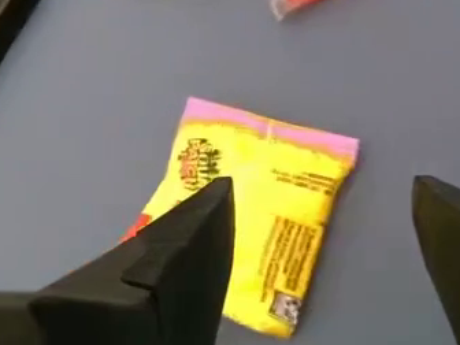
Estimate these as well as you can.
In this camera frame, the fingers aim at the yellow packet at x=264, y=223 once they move down.
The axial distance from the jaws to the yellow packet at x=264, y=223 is 0.05 m.
